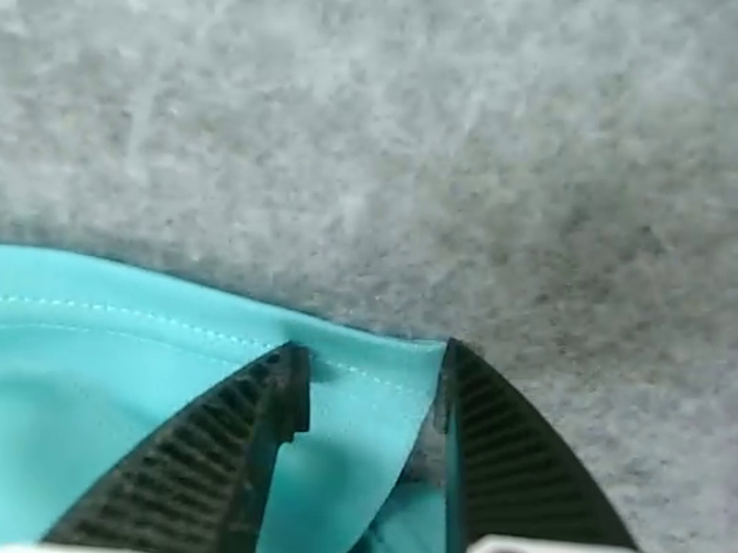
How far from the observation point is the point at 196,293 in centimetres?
11.6

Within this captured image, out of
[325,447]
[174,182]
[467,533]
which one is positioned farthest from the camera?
[325,447]

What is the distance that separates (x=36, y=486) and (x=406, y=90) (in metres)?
0.10

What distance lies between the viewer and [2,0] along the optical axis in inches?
3.64

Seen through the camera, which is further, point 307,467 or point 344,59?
point 307,467

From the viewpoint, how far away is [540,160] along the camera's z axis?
104mm

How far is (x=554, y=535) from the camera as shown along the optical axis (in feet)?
0.27

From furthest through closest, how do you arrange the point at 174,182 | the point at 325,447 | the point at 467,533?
the point at 325,447
the point at 174,182
the point at 467,533

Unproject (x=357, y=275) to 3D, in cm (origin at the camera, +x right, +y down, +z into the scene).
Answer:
(-0.2, 0.0, 11.6)

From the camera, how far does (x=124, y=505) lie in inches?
3.38

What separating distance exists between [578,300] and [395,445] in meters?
0.05

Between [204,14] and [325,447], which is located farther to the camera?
[325,447]

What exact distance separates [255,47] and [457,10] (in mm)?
31

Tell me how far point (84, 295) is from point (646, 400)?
0.369ft

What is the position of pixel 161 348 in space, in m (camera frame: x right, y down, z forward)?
(-0.041, 0.014, 0.123)

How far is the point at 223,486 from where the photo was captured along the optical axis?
0.09 meters

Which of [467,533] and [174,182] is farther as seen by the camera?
[174,182]

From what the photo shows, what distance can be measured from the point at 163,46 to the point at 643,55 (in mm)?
72

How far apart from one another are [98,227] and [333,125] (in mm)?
47

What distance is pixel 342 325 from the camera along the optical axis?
0.12m

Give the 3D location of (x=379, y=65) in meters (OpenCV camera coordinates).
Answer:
(0.002, -0.032, 0.097)

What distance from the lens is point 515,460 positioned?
96mm

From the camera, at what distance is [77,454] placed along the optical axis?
0.401 feet
